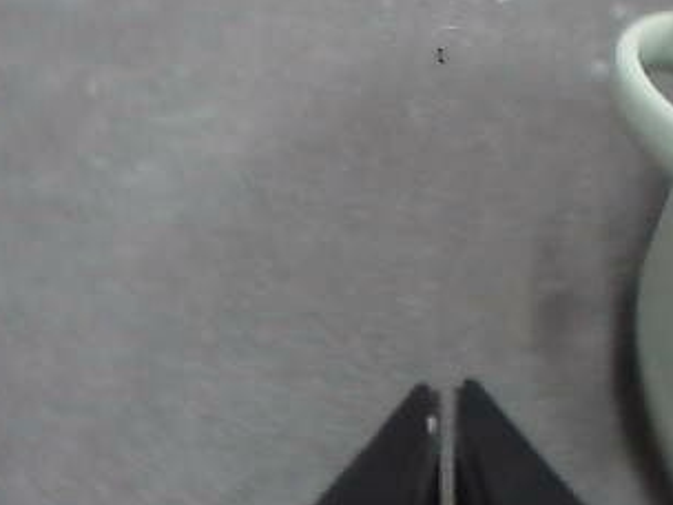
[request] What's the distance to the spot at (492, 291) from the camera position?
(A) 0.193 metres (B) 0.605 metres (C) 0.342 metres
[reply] (C) 0.342 metres
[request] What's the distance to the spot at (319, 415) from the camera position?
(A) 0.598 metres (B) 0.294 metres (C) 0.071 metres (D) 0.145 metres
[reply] (B) 0.294 metres
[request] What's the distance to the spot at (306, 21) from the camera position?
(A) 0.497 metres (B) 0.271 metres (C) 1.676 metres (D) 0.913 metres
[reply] (A) 0.497 metres
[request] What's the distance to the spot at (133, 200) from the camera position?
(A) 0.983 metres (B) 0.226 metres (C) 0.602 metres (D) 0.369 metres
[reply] (D) 0.369 metres
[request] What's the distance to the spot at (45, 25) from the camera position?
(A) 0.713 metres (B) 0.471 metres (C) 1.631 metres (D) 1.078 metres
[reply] (B) 0.471 metres
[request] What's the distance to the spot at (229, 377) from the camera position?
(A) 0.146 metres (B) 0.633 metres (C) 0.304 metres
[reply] (C) 0.304 metres
